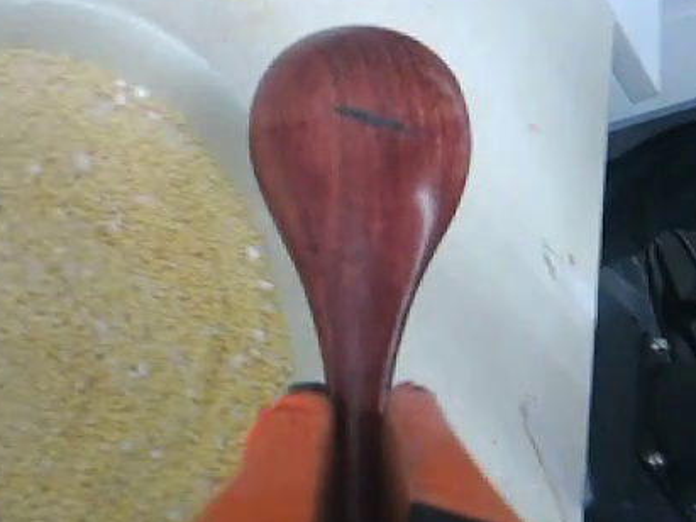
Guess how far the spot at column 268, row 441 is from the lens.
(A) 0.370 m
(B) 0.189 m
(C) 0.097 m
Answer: C
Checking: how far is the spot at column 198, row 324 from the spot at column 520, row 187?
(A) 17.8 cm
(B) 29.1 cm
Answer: B
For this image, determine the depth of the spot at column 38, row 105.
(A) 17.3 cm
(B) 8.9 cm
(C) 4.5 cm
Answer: A
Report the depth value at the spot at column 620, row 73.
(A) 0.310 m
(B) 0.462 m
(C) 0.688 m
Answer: C
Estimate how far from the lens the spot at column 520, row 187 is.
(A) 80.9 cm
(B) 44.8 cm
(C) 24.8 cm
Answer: B
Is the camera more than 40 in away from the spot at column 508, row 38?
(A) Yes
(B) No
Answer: B
